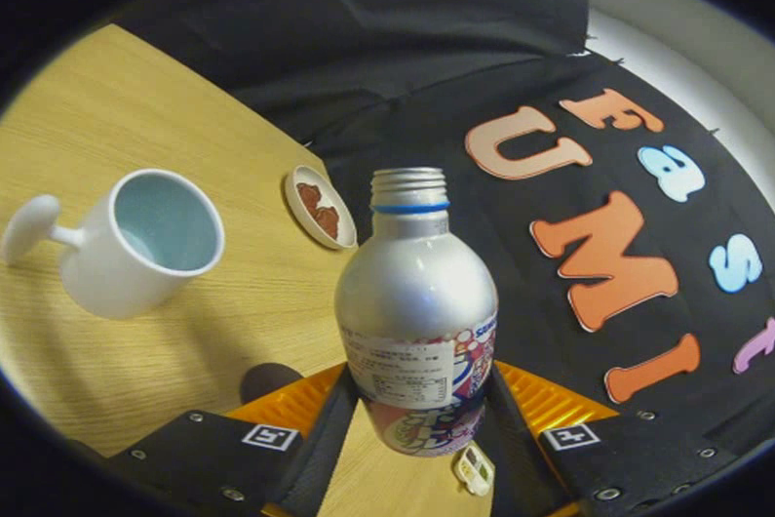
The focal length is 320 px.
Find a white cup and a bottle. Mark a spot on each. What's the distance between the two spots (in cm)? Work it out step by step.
White cup: pixel (143, 243), depth ~ 18.4 cm
Bottle: pixel (416, 290), depth ~ 10.2 cm
Offset across the image ~ 21.6 cm
Depth offset = 18.4 - 10.2 = 8.2 cm
Distance = sqrt(offset across the image**2 + depth offset**2) = sqrt(21.6**2 + 8.2**2) = 23.1 cm
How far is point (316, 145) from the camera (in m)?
0.838
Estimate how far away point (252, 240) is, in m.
0.379
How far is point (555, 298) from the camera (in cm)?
74.1
